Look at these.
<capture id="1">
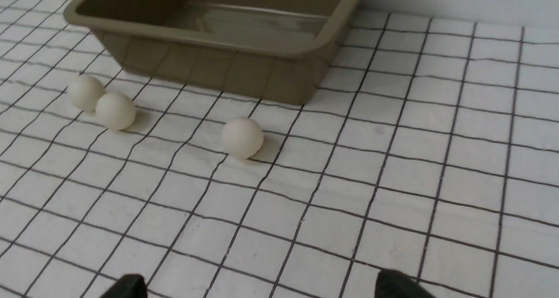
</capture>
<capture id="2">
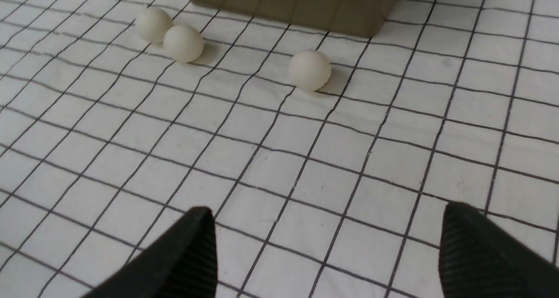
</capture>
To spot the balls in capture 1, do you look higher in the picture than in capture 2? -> No
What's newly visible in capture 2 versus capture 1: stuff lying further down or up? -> Down
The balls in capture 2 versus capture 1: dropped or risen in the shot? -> Risen
